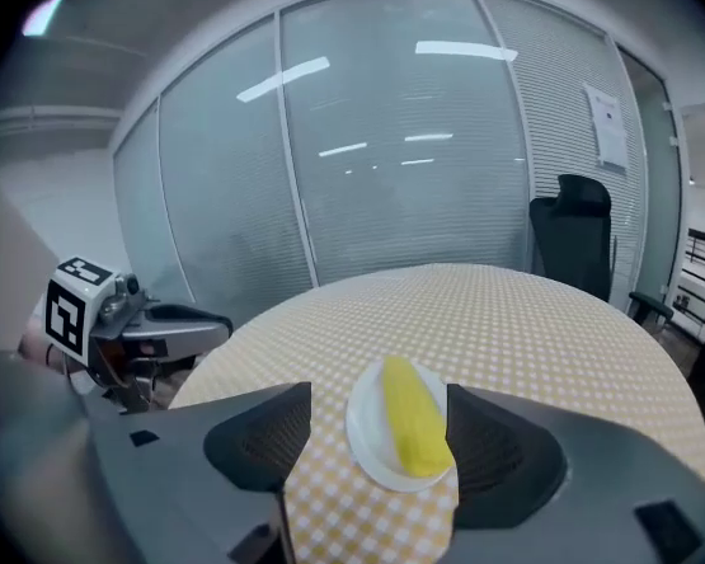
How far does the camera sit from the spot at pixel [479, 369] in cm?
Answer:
23.0 cm
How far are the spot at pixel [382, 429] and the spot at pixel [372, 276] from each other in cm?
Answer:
61.9 cm
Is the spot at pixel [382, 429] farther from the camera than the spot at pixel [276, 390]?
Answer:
yes
